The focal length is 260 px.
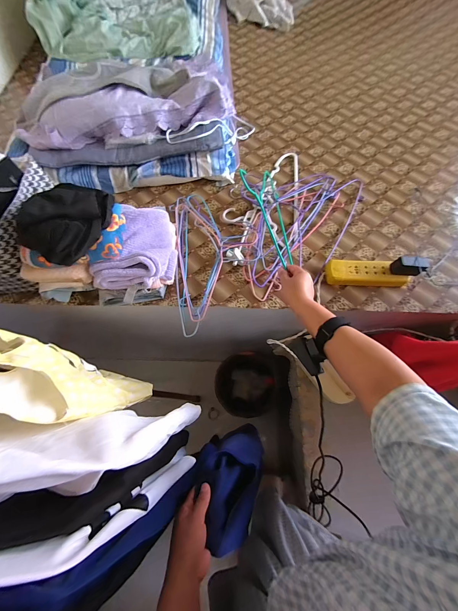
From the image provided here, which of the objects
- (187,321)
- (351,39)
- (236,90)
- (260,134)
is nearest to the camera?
(187,321)

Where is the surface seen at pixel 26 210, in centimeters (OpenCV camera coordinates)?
(-40.4, -19.0, 51.3)

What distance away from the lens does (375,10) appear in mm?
1347

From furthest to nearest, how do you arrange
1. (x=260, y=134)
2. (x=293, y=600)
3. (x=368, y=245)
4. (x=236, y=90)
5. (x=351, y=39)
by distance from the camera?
1. (x=351, y=39)
2. (x=236, y=90)
3. (x=260, y=134)
4. (x=368, y=245)
5. (x=293, y=600)

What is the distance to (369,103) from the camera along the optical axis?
1014mm

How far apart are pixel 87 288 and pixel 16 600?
0.540 metres

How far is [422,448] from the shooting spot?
242 millimetres

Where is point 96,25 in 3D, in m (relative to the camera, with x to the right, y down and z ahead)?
(-0.525, -1.111, 1.018)

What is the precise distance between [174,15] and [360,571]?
1.674 metres

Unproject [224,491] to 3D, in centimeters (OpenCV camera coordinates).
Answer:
(-0.9, 33.2, 45.9)

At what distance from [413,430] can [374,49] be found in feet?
5.564

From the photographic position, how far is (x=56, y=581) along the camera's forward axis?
0.218 metres

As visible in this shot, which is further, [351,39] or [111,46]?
[351,39]

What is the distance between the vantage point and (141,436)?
0.341 meters

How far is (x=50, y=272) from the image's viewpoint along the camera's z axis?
58.3 centimetres

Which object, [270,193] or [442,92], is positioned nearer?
[270,193]

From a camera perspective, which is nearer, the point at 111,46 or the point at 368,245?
the point at 368,245

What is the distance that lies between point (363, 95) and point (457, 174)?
500 mm

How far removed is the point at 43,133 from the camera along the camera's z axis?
0.774 m

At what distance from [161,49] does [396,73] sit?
1.000 metres

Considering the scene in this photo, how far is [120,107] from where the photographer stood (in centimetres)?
76.8

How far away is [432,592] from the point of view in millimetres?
177

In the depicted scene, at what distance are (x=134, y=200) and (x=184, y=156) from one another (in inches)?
8.15
